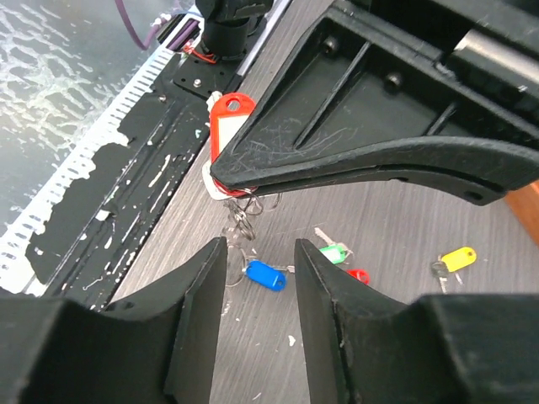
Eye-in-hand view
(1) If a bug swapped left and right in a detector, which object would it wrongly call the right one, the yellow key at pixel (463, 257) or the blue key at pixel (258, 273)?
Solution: the blue key
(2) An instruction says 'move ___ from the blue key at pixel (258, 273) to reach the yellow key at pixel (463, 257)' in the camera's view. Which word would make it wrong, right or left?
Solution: left
